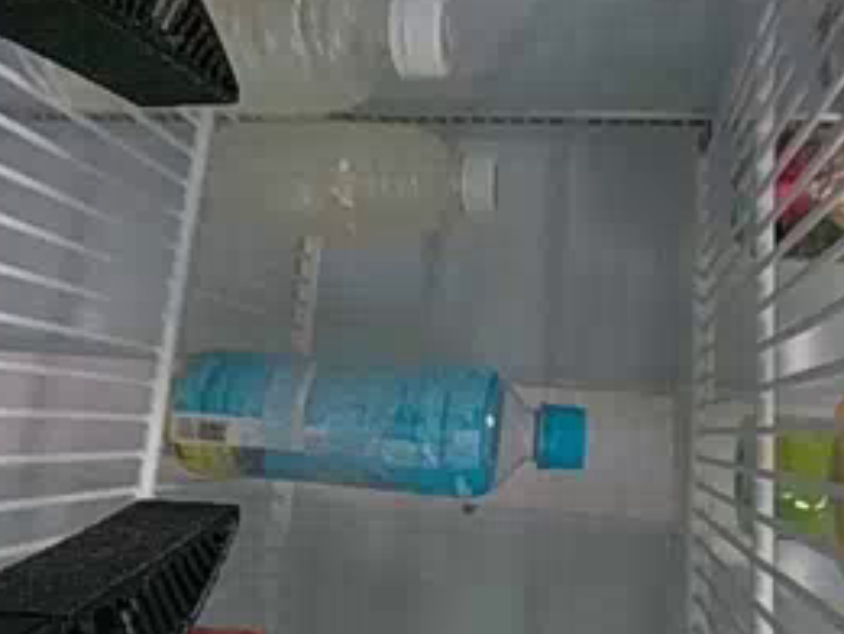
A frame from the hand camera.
Compute the real length of the blue-capped bottle.
A: 116 mm
B: 195 mm
B: 195 mm
Camera-to-blue-capped bottle range?
A: 687 mm
B: 317 mm
C: 1490 mm
B: 317 mm
width check, the blue-capped bottle vs 80 mm: is it wider
A: No
B: Yes
A: No
